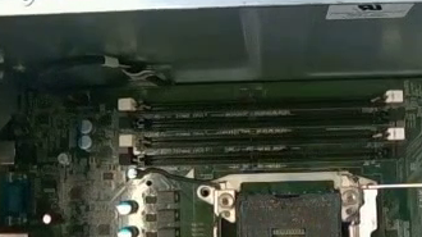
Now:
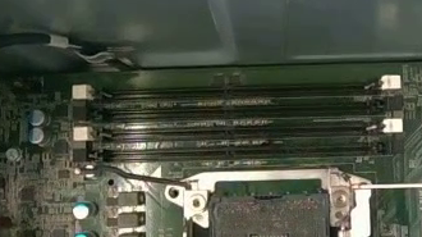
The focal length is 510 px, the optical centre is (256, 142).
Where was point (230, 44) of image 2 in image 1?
[256, 63]
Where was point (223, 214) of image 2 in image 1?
[248, 211]
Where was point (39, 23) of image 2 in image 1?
[95, 47]
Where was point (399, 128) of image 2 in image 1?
[401, 136]
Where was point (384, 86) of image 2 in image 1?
[388, 100]
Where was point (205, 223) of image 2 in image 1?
[232, 219]
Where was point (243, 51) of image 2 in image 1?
[266, 69]
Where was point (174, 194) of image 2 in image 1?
[205, 193]
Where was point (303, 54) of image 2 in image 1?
[318, 72]
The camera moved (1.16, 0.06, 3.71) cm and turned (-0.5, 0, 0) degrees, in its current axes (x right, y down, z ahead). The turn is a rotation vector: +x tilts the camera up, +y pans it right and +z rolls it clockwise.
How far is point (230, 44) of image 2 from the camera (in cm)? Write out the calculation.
Same point in image 1: (256, 63)
Lens distortion: small
With the camera's turn undone = (256, 63) rotated by (0.5, 0, 0) degrees = (256, 58)
Shift in x = 256 - 230 = 26 px
Pixels from centre = 256 - 256 = 0 px
Depth = (focal length * move right - pixels from centre * move ahead) / shift = (510 * 1.16 - 0 * 3.71) / 26 = (591.6 - 0) / 26 = 591.6 / 26 = 22.8 cm
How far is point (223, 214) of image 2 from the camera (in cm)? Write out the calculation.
Same point in image 1: (248, 211)
Lens distortion: small
With the camera's turn undone = (248, 211) rotated by (0.5, 0, 0) degrees = (248, 206)
Shift in x = 248 - 223 = 25 px
Pixels from centre = 248 - 256 = -8 px
Depth = (focal length * move right - pixels from centre * move ahead) / shift = (510 * 1.16 - (-8) * 3.71) / 25 = (591.6 - (-29.68)) / 25 = 621.28 / 25 = 24.9 cm
